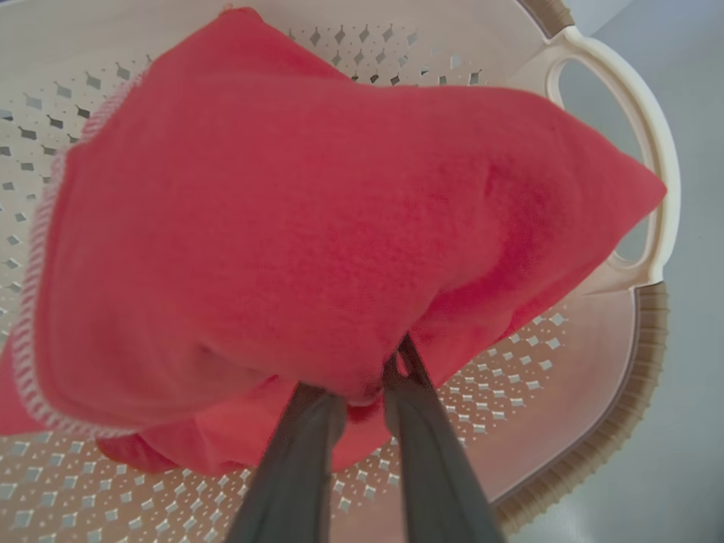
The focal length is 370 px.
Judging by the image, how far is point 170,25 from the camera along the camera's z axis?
125 millimetres

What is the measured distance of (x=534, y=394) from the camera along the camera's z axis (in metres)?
0.16

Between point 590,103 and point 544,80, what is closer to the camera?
point 544,80

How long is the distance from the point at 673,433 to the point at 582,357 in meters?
0.23

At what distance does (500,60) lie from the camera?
146 mm

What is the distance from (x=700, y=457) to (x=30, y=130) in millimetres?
485

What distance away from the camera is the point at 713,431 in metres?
0.30

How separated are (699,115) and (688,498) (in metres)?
0.34

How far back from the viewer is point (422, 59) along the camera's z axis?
0.16 meters

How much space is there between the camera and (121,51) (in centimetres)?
12.7

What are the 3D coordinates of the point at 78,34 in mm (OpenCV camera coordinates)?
(-92, -77, 116)

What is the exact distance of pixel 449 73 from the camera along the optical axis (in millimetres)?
164

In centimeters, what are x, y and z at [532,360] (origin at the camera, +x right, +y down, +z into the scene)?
(7.9, 4.1, 17.0)

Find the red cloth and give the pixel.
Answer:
[286,226]

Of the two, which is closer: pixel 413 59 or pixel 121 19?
pixel 121 19

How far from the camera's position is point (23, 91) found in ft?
0.41

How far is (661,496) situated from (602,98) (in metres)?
0.33
